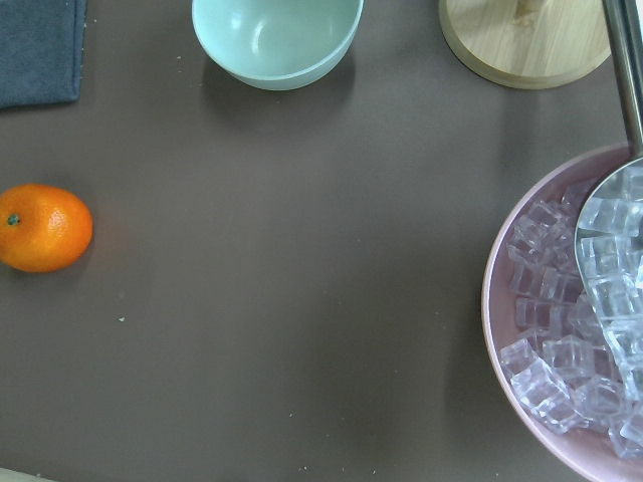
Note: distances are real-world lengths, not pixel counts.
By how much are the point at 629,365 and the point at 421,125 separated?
22.8cm

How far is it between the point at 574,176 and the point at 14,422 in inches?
18.15

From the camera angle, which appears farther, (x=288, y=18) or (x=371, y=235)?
(x=288, y=18)

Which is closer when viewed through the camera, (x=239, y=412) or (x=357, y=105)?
(x=239, y=412)

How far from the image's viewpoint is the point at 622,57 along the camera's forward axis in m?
0.25

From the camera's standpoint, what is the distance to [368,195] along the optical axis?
15.06 inches

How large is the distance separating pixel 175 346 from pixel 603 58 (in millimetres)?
419

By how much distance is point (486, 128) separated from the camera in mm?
381

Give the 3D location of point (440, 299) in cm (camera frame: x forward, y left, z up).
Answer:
(36.1, -9.1, -4.7)

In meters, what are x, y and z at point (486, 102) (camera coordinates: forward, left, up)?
(0.385, -0.136, 0.113)

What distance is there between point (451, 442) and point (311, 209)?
208mm

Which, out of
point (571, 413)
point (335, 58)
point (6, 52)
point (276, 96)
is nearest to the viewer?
point (571, 413)

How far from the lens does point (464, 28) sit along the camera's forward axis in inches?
15.19

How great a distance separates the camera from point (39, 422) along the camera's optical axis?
38.0 cm

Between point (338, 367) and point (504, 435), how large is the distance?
0.13m

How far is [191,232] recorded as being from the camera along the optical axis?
39.4cm

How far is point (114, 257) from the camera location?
39.8 centimetres

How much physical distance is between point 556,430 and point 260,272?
0.23m

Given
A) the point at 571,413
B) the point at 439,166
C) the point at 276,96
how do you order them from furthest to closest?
the point at 276,96
the point at 439,166
the point at 571,413

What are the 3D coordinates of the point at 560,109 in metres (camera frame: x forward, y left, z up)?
(0.377, -0.193, 0.105)

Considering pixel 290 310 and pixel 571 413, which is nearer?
pixel 571 413

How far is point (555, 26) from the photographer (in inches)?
14.84

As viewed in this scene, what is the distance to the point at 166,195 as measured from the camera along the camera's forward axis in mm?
403
